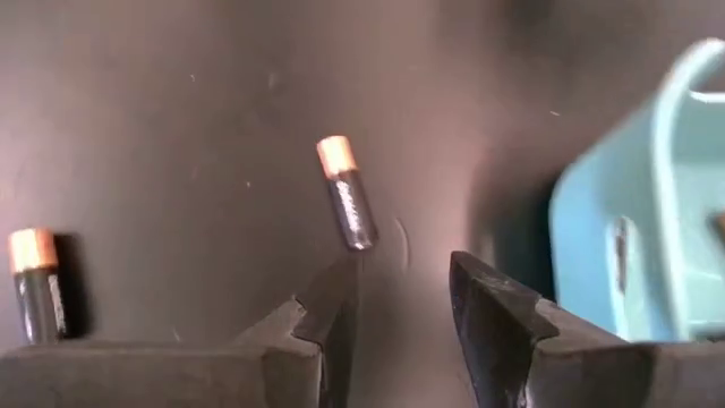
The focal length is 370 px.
Operator: If the copper-topped Duracell battery near (354, 213) rolls and bumps the silver-and-black cylindrical battery near (34, 258), does the silver-and-black cylindrical battery near (34, 258) get pushed left or right as the camera sees it?
Robot: left
Operator: Which way would a fan aimed from the silver-and-black cylindrical battery near (34, 258) at the copper-topped Duracell battery near (354, 213) push the air, right or left as seen by the camera?
Robot: right
